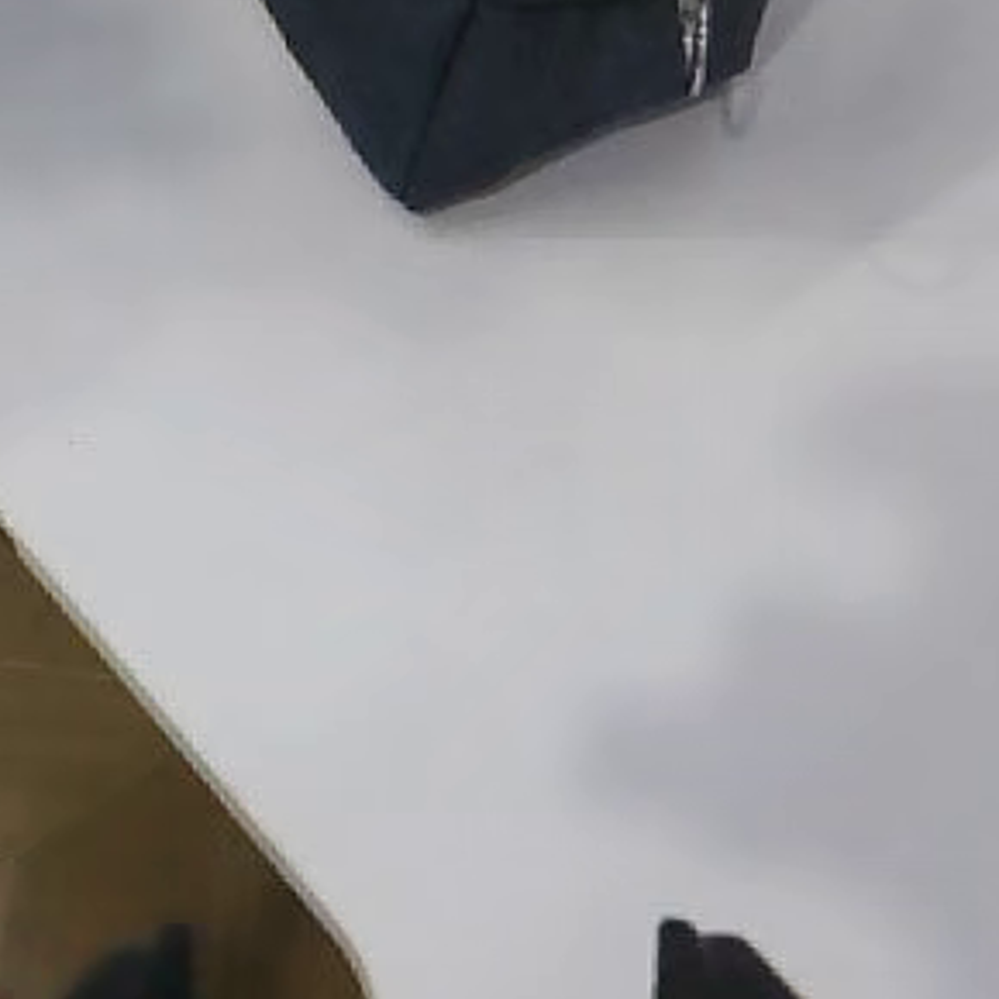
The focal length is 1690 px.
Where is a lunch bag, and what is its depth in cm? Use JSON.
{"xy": [515, 36], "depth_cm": 44.0}
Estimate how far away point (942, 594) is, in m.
0.479
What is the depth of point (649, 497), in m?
0.480
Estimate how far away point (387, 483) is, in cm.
47.3
